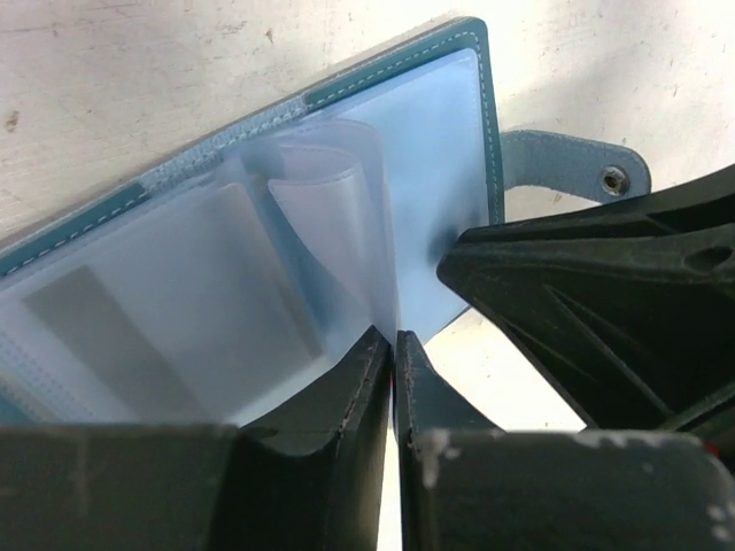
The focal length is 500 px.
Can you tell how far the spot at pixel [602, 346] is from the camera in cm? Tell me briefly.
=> Roughly 13.1 centimeters from the viewpoint.
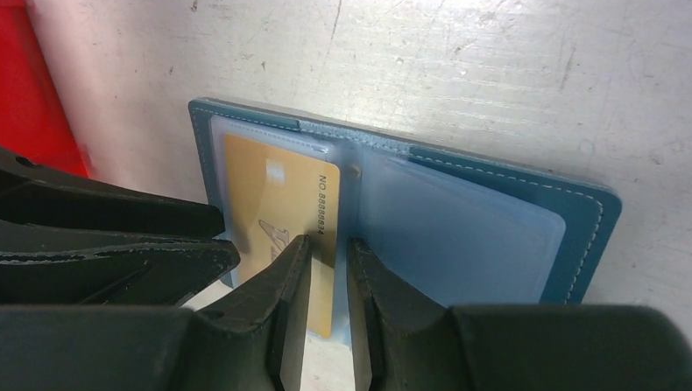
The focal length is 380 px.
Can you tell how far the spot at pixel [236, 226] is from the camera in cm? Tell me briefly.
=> Roughly 17.8 centimeters from the viewpoint.
